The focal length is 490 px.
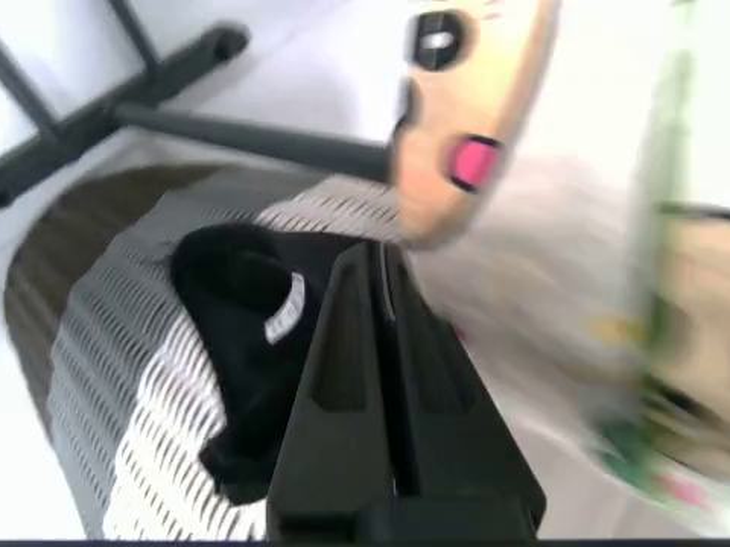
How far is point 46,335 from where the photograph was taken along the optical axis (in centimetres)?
43.6

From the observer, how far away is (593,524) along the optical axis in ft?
3.433

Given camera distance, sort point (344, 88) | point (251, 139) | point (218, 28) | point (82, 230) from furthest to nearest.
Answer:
point (344, 88)
point (218, 28)
point (82, 230)
point (251, 139)

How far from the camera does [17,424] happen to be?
569 millimetres

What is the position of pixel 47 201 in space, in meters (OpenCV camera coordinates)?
(-0.355, -0.081, 0.525)

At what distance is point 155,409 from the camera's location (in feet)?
1.037

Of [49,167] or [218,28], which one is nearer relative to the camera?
[49,167]

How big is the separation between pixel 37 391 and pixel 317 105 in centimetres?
54.0

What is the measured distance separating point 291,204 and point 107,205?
241 mm

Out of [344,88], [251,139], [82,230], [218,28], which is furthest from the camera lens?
[344,88]

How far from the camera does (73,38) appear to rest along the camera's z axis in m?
0.492

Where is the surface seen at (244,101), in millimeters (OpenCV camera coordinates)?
(-166, -237, 663)

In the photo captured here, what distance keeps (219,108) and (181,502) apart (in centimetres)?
50.7

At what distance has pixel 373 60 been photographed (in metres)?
0.815

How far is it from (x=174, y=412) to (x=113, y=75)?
419 mm

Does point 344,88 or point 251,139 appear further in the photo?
point 344,88

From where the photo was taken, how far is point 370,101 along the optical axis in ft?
2.757

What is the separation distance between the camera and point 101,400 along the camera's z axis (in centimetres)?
36.4

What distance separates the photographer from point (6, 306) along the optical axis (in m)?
0.508

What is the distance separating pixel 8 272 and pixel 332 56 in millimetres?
532

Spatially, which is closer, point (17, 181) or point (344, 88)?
point (17, 181)

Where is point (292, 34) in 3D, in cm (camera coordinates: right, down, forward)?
(-10.2, -33.8, 68.7)

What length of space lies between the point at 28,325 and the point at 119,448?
0.219 m
